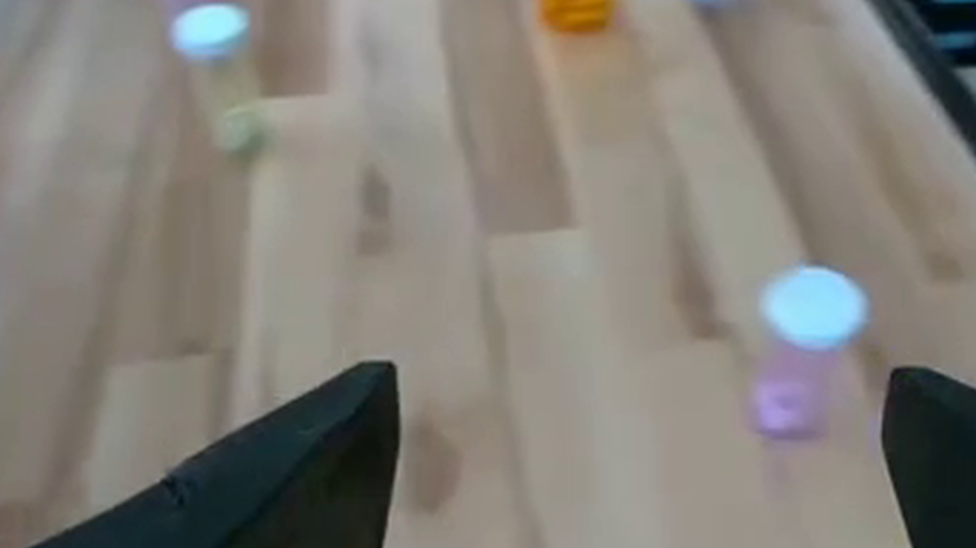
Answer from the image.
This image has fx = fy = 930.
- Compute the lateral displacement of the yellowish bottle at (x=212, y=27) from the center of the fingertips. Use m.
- left by 0.153 metres
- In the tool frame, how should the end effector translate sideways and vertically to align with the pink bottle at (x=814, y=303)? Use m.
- right by 0.060 metres, down by 0.053 metres
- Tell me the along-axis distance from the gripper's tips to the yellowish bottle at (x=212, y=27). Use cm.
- 26.9 centimetres
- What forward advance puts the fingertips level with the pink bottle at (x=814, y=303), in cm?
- 15.6 centimetres
